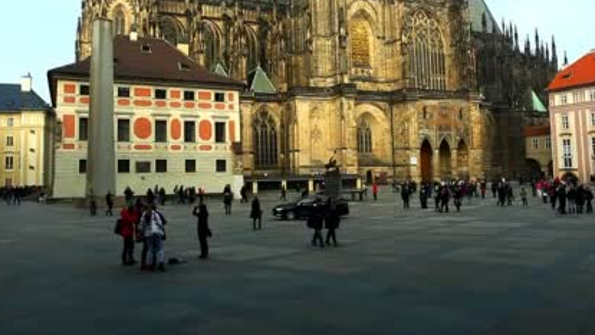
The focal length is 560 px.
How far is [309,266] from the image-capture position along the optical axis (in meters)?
11.3

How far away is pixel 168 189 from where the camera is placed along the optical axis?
140 ft

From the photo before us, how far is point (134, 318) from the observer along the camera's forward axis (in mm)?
7374

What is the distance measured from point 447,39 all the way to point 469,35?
2.82 meters

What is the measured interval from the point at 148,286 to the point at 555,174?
5720cm

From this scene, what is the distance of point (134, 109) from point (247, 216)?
1824 centimetres

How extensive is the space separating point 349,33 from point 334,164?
3055 cm

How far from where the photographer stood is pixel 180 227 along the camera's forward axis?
20.7 metres

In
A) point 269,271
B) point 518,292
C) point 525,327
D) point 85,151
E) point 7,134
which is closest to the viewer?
point 525,327

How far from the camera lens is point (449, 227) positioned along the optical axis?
18.9m

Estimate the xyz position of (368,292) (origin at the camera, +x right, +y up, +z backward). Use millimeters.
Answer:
(1098, -1922, -8680)

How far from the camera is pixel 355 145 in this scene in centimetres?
5482

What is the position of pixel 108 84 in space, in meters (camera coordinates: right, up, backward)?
(-8.88, 3.93, -26.07)

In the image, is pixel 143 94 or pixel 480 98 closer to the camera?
pixel 143 94

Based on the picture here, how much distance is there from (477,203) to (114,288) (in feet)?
97.8

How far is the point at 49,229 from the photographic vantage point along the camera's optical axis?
2028 centimetres

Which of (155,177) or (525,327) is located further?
(155,177)

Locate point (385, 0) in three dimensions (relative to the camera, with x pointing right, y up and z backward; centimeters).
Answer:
(958, 1807, -5944)

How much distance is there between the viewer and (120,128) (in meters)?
40.6

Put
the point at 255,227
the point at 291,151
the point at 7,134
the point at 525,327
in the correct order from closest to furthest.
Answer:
the point at 525,327
the point at 255,227
the point at 291,151
the point at 7,134

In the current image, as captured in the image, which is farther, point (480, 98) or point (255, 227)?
point (480, 98)

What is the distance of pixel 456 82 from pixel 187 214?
4433cm

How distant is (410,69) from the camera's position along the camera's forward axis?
60.3 meters
